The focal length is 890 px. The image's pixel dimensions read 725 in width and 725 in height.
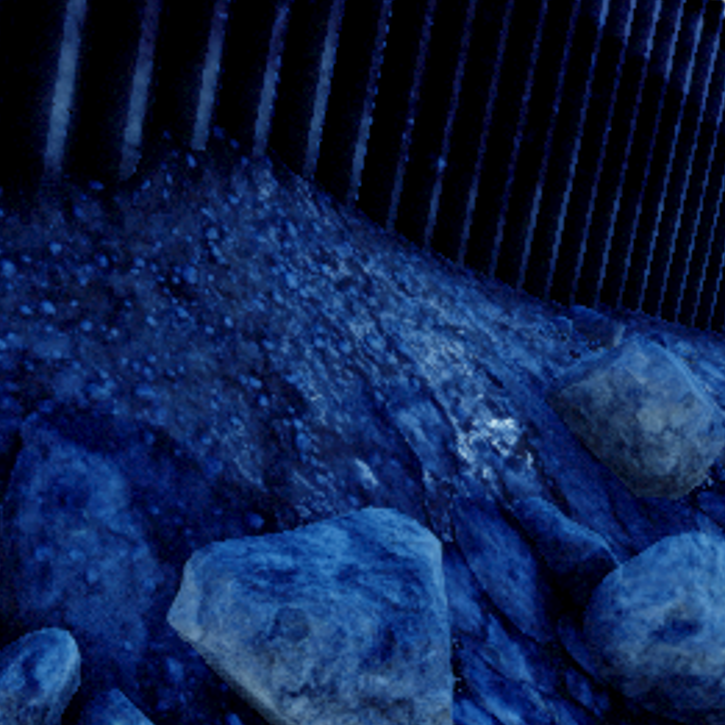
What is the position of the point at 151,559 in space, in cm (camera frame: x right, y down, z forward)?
(-91, 85, 365)

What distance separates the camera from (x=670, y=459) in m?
5.90

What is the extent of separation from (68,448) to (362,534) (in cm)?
151

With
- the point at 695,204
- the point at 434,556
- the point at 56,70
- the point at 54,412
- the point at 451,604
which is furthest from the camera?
the point at 695,204

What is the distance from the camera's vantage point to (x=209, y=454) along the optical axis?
431 cm

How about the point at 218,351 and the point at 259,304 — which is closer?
the point at 218,351

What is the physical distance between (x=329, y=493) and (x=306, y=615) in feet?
6.05

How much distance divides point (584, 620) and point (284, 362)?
219 centimetres

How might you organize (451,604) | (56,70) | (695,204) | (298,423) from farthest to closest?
(695,204) > (56,70) > (298,423) > (451,604)

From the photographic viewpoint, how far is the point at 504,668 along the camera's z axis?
13.5 feet

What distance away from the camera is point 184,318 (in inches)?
196

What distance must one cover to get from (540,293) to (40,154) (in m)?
5.51

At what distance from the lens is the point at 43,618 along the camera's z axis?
3.20 m

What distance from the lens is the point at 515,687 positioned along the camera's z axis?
4.01m

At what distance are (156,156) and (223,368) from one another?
1.74 metres

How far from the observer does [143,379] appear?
4484 millimetres

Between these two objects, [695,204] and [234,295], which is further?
[695,204]

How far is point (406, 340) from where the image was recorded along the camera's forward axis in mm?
5996

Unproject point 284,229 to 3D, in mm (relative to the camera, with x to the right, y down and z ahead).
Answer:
(-541, -849, 6065)

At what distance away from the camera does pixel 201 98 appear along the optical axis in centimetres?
605

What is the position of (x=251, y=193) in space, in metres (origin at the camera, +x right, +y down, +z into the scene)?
(-0.77, -1.10, 6.15)

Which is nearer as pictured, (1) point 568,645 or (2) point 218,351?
(1) point 568,645

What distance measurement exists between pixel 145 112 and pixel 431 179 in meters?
2.87
